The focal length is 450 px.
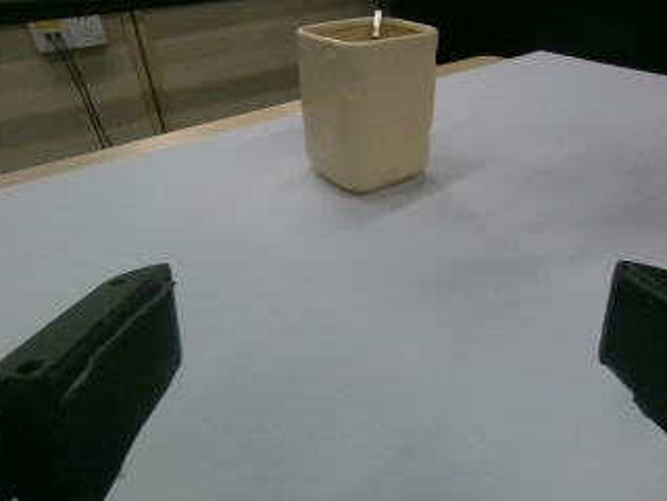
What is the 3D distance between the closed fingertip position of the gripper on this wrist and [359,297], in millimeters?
140

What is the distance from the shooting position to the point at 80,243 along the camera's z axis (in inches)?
12.17

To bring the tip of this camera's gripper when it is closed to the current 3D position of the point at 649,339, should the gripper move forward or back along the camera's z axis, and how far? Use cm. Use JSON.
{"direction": "back", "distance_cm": 3.4}

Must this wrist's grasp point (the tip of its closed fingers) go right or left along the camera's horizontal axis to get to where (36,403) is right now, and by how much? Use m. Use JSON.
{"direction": "left", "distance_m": 0.050}

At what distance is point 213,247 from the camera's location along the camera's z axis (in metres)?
0.30

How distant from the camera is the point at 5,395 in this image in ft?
0.19

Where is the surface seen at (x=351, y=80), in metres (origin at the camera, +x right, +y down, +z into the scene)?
(0.011, -0.109, 0.288)

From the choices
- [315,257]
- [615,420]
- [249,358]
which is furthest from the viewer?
[315,257]

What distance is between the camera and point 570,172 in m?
0.36

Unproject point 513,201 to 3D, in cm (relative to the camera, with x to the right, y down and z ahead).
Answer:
(13.2, -3.6, 32.8)

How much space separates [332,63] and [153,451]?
0.780ft

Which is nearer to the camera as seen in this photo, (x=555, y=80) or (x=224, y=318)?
(x=224, y=318)

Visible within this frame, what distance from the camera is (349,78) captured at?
11.34 inches

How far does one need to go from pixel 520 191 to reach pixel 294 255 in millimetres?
180

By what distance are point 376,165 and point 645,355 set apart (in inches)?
10.28

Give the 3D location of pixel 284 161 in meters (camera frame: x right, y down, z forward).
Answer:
(-0.043, -0.078, 0.399)

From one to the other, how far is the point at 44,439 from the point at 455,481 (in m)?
0.15

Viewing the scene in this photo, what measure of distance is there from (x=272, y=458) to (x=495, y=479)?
8.6 centimetres

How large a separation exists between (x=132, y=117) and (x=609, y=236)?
1433 millimetres

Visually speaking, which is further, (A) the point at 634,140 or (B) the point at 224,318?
(A) the point at 634,140

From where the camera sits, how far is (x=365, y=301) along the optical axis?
0.818 ft

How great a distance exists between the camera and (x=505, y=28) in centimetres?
130.2

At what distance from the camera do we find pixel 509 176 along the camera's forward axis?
358mm

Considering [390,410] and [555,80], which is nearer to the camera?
[390,410]

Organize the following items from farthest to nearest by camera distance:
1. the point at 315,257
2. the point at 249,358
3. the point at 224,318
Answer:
the point at 315,257 → the point at 224,318 → the point at 249,358

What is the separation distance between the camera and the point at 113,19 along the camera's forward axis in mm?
1262

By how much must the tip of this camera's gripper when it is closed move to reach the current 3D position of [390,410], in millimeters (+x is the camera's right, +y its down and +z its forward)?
(12, 61, 80)
